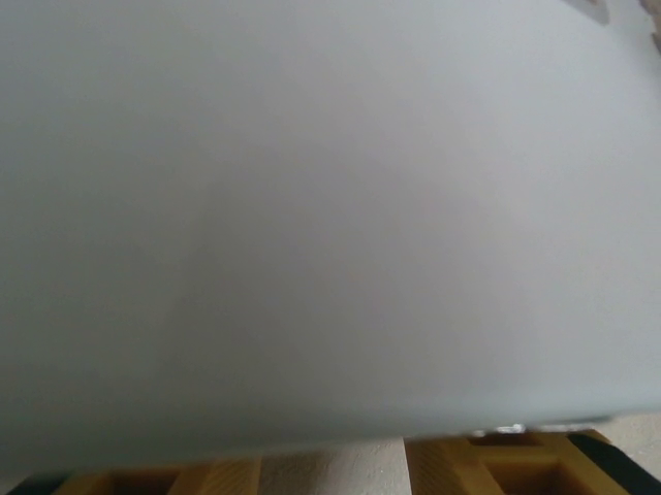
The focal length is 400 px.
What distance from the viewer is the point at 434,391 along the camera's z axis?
51 millimetres

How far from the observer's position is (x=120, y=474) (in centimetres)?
5.8

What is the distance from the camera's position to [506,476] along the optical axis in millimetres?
59

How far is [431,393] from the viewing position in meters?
0.051

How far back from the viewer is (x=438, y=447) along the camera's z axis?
0.207ft

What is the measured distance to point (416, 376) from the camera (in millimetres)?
52

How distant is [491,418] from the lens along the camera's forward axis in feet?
0.232

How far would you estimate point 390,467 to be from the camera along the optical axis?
0.356 ft
